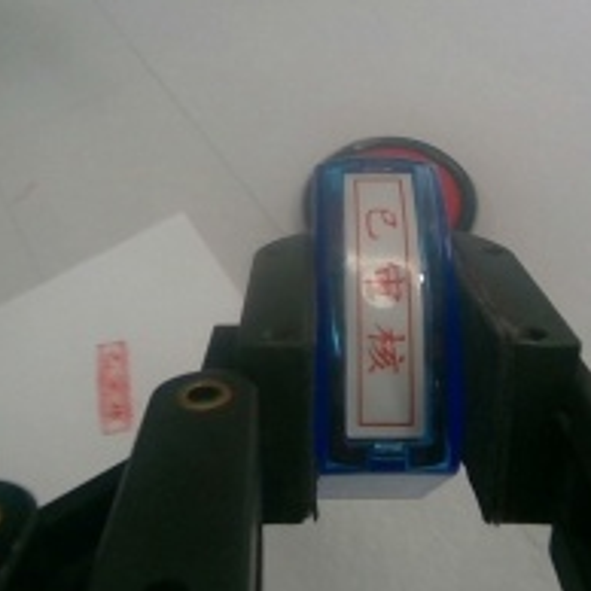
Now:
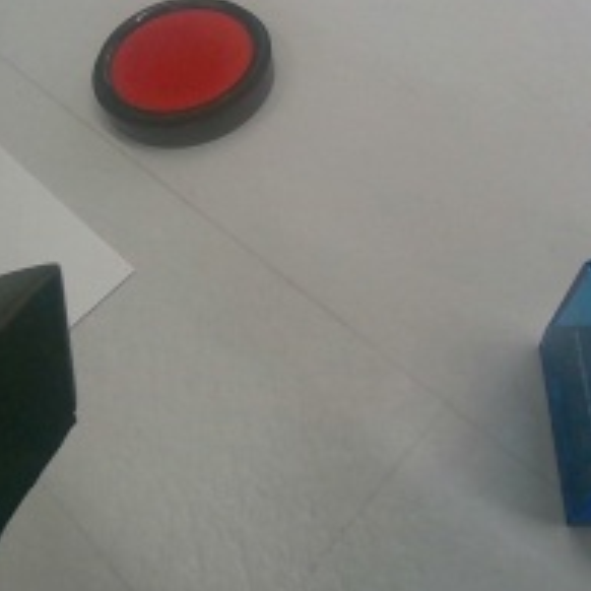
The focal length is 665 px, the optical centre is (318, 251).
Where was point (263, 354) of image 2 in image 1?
[431, 529]
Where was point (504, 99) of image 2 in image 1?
out of view
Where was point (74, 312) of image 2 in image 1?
hidden
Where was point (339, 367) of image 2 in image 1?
[505, 564]
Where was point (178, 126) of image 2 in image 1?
hidden
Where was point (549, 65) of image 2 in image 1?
out of view
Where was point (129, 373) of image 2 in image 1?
hidden
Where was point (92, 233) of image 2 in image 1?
hidden
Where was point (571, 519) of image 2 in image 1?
out of view
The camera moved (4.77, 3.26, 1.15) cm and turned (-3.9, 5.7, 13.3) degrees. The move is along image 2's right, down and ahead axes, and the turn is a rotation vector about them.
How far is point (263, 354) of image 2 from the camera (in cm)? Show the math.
In image 1: (431, 529)
Lens distortion: small
Corrected for the turn = (431, 529) rotated by (3.9, -5.7, -13.3) degrees = (416, 449)
Disparity in x = 416 - 263 = 153 px
Pixels from centre = 416 - 318 = 98 px
Depth = (focal length * move right - pixels from centre * move ahead) / disparity = (665 * 4.77 - 98 * 1.15) / 153 = (3172.05 - 112.7) / 153 = 3059.35 / 153 = 20.0 cm
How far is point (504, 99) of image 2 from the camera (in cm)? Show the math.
In image 1: out of view, so can't triangulate
Depth: about 23.9 cm
